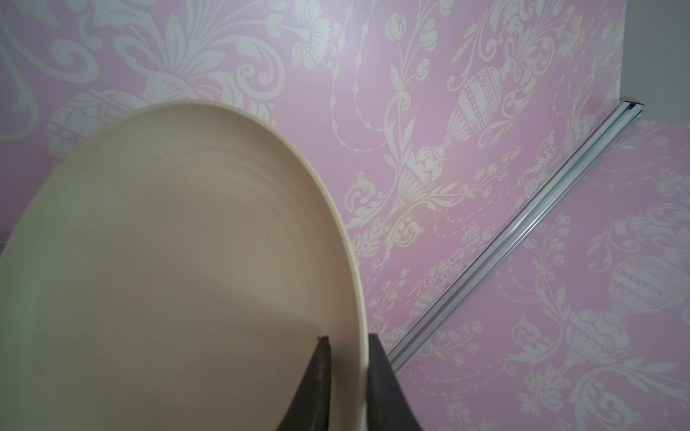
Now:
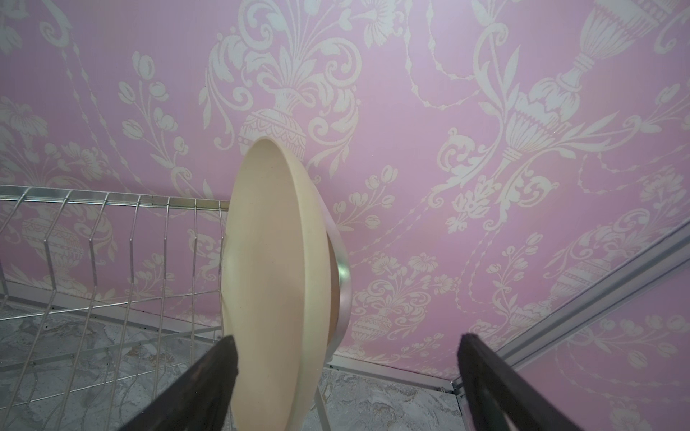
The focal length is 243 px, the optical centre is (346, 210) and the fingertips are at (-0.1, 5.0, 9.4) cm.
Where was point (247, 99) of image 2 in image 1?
[84, 66]
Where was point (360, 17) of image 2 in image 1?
[291, 29]
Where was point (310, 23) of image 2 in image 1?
[225, 5]
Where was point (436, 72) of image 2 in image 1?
[355, 116]
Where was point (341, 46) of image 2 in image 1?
[264, 52]
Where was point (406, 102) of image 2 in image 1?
[325, 137]
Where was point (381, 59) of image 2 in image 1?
[306, 85]
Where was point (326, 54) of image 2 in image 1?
[241, 53]
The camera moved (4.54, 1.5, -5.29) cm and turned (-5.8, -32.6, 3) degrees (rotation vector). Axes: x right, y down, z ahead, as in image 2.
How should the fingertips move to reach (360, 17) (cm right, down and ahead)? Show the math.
Same point in image 1: (291, 29)
Lens distortion: small
With the camera's turn undone = (291, 29) rotated by (5.8, 32.6, -3) degrees = (424, -18)
Parallax in x = 424 - 360 = 64 px
Pixels from centre = 424 - 346 = 78 px
Depth = (focal length * move right - pixels from centre * move ahead) / parallax = (243 * 4.54 - 78 * (-5.29)) / 64 = (1103.22 - (-412.62)) / 64 = 1515.84 / 64 = 23.7 cm
Right of the camera ~ 1.3 cm
Down from the camera ~ -17.7 cm
Offset = (right, down, depth) - fingertips = (1.3, -17.7, 23.7) - (-0.1, 5.0, 9.4) = (1.4, -22.7, 14.3) cm
Between the fingers? no
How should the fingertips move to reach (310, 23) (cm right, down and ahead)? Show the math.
Same point in image 1: (225, 5)
Lens distortion: small
With the camera's turn undone = (225, 5) rotated by (5.8, 32.6, -3) degrees = (358, -9)
Parallax in x = 358 - 310 = 48 px
Pixels from centre = 358 - 346 = 12 px
Depth = (focal length * move right - pixels from centre * move ahead) / parallax = (243 * 4.54 - 12 * (-5.29)) / 48 = (1103.22 - (-63.48)) / 48 = 1166.7 / 48 = 24.3 cm
Right of the camera ~ -3.7 cm
Down from the camera ~ -17.6 cm
Offset = (right, down, depth) - fingertips = (-3.7, -17.6, 24.3) - (-0.1, 5.0, 9.4) = (-3.6, -22.6, 14.9) cm
Between the fingers? no
